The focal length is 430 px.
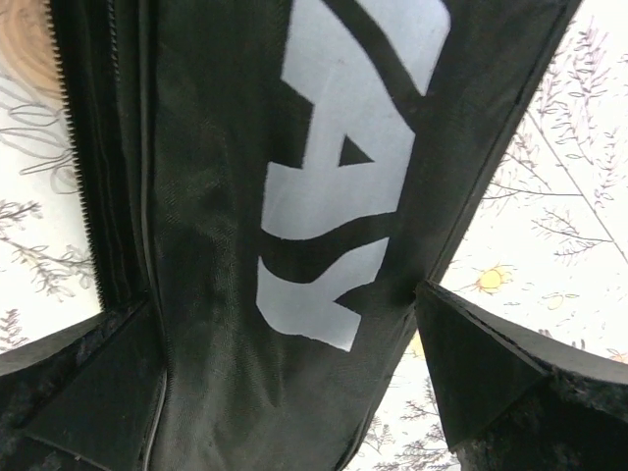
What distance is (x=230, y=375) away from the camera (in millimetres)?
170

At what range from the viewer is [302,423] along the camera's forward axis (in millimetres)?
197

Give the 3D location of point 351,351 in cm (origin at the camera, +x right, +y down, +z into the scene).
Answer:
(1.6, 5.1, 18.5)

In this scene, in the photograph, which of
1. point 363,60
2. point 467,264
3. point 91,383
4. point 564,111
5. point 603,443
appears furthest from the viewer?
point 467,264

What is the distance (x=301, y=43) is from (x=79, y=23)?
58 mm

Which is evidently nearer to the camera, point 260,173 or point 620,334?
point 260,173

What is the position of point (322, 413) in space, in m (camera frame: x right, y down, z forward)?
(0.004, 0.084, 0.198)

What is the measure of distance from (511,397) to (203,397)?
0.416 feet

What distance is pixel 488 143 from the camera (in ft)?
0.514

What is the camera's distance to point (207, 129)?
12.5cm

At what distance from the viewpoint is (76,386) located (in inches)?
3.25

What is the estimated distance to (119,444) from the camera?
10.3 cm

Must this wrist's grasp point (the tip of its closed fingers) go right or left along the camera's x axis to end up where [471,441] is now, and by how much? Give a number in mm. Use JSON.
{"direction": "right", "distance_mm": 46}

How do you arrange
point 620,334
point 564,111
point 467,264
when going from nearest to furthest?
point 564,111, point 467,264, point 620,334

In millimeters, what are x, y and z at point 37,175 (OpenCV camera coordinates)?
(-80, -17, 118)

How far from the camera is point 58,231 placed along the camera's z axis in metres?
0.128

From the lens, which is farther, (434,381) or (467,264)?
(467,264)

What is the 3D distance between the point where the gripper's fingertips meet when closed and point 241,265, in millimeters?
20

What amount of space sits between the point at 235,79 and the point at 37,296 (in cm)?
9.6

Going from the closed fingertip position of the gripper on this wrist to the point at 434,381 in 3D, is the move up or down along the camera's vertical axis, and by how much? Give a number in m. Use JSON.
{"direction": "down", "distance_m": 0.025}

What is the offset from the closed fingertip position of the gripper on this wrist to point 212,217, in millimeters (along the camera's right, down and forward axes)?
(-26, -26, -11)

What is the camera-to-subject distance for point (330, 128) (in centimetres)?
13.7

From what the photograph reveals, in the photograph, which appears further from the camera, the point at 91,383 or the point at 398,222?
the point at 398,222

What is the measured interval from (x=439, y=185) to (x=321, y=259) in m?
0.051

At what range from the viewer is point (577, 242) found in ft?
0.655

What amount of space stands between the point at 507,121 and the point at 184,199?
116 millimetres

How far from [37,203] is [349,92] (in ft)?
0.329
